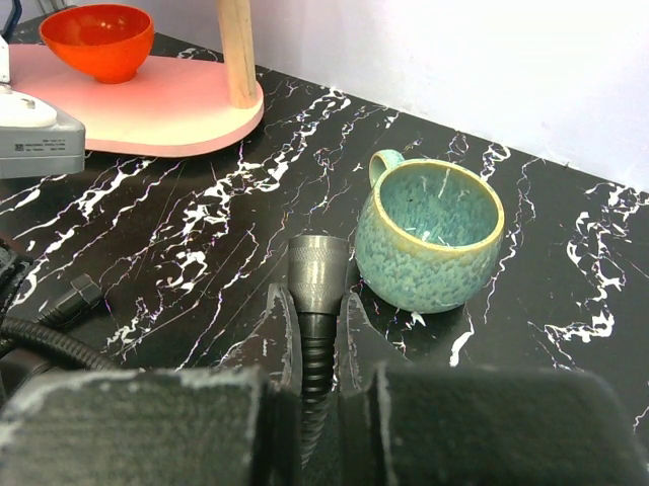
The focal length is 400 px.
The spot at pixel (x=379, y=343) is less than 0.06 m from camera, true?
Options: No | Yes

No

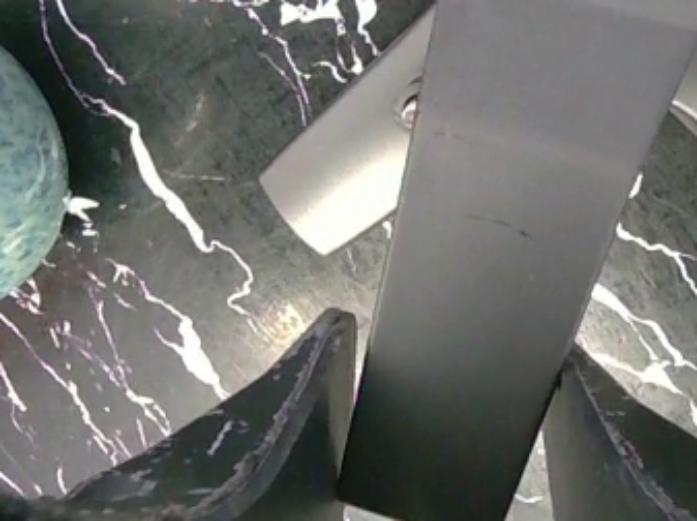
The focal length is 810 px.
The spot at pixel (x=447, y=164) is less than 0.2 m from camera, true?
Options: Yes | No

Yes

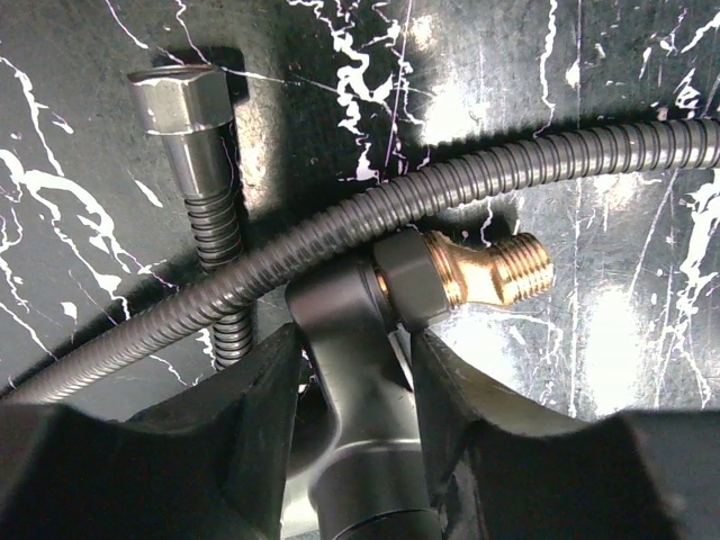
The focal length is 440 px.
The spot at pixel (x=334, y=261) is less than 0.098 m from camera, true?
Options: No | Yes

No

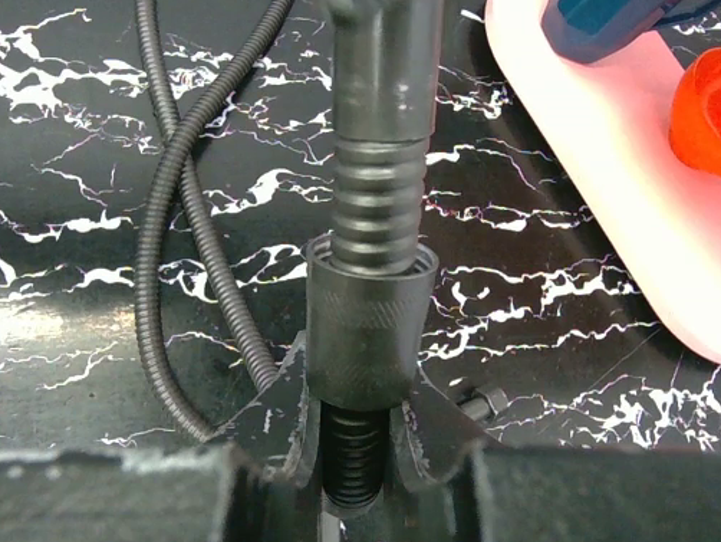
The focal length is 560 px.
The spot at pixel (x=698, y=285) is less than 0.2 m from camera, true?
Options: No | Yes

No

